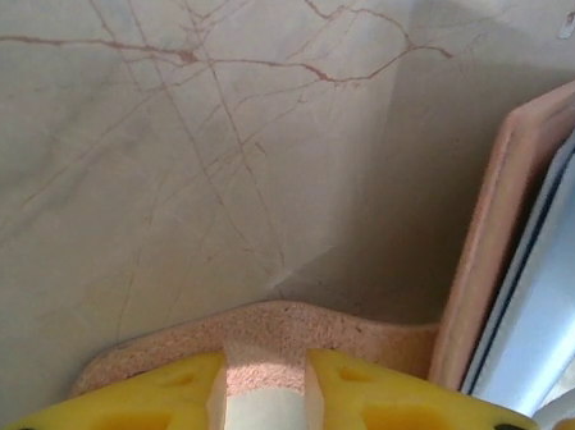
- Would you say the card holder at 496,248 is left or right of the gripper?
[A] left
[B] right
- [B]
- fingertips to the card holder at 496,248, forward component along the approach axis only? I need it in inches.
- 0.4in
